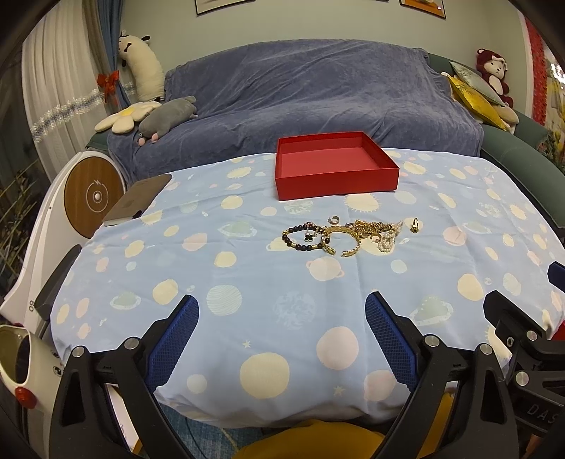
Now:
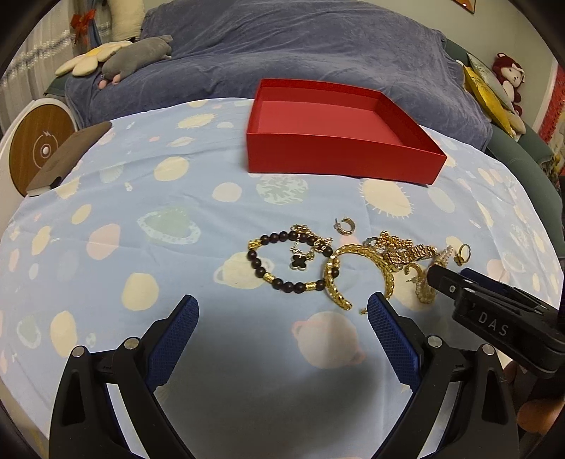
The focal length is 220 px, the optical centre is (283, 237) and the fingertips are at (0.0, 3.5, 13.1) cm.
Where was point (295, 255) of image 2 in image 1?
[306, 235]
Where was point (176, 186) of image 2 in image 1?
[238, 211]
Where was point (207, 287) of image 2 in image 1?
[263, 252]
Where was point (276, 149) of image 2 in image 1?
[292, 185]
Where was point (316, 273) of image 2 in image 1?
[317, 241]
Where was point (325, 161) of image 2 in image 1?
[321, 188]
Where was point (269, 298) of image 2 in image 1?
[294, 254]
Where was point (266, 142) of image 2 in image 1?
[287, 182]
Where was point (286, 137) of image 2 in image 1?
[299, 178]
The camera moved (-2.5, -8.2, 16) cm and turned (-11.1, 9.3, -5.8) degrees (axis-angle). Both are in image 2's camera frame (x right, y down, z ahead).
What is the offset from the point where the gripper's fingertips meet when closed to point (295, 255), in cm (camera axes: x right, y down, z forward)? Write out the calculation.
In image 1: (306, 235)
Lens distortion: small
With the camera's turn undone = (306, 235) rotated by (11.1, -9.3, 5.8) degrees = (273, 192)
Parallax in y = 192 - 255 = -63 px
Pixels from centre = 192 - 237 = -45 px
Depth = (focal length * move down - pixels from centre * move ahead) / parallax = (220 * (-8.2) - (-45) * 16) / (-63) = (-1804 - (-720)) / (-63) = -1084 / (-63) = 17.2 cm
Right of the camera = (x - centre x) * depth / focal length = (295 - 283) * 17.2 / 220 = 0.9 cm
Down from the camera = (y - centre y) * depth / focal length = (255 - 237) * 17.2 / 220 = 1.4 cm
Offset = (right, down, depth) - fingertips = (0.9, 1.4, 17.2) - (0.0, 3.5, 13.1) = (0.9, -2.1, 4.1) cm
Is that point where the fingertips would close? no
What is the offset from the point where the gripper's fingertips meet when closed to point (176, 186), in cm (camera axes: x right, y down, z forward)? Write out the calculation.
In image 1: (238, 211)
Lens distortion: too large to triangulate
Estimated depth: about 21.5 cm
Right of the camera: about -11.8 cm
Down from the camera: about -5.6 cm
Offset = (right, down, depth) - fingertips = (-11.8, -5.6, 21.5) - (0.0, 3.5, 13.1) = (-11.8, -9.1, 8.4) cm
Is that point where the fingertips would close? no
